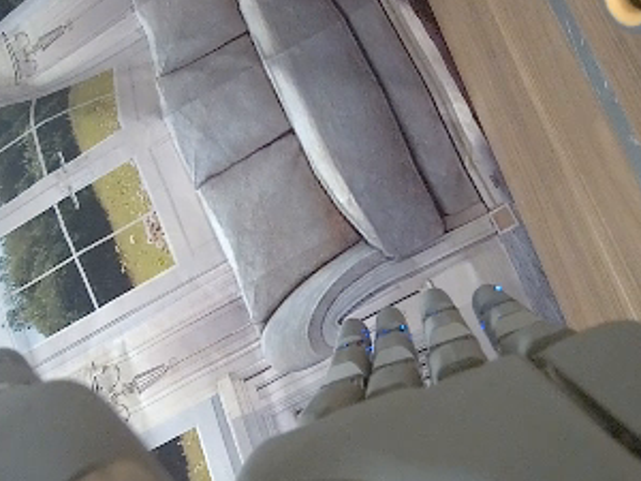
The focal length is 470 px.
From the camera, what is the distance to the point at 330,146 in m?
0.615

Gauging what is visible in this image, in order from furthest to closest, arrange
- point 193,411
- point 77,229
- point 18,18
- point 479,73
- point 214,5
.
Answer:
point 18,18 → point 214,5 → point 77,229 → point 193,411 → point 479,73

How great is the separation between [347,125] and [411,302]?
22.3 centimetres

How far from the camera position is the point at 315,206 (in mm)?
614

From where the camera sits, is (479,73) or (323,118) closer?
(479,73)

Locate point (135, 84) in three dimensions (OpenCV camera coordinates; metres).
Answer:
(-0.278, -0.214, 0.717)

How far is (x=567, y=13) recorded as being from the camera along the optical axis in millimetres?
308

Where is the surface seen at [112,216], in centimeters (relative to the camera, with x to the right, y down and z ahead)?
(-28.9, -2.9, 65.3)

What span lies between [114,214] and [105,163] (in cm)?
6.9

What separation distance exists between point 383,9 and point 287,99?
173 millimetres

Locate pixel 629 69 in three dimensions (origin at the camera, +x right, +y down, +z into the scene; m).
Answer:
(0.165, -0.083, 0.263)

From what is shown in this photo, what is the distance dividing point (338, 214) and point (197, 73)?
28.9cm

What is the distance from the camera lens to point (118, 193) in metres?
0.654

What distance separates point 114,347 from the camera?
2.083 feet

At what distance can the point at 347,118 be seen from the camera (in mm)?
618

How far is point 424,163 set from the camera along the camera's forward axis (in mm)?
600

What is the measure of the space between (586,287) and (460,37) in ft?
0.940

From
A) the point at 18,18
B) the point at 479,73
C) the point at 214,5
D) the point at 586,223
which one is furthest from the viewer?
the point at 18,18

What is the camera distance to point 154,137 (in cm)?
65.6

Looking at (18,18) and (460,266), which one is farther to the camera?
(18,18)

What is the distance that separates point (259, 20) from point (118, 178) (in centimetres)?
29.3

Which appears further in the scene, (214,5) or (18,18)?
(18,18)

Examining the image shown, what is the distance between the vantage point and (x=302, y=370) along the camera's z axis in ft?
1.851
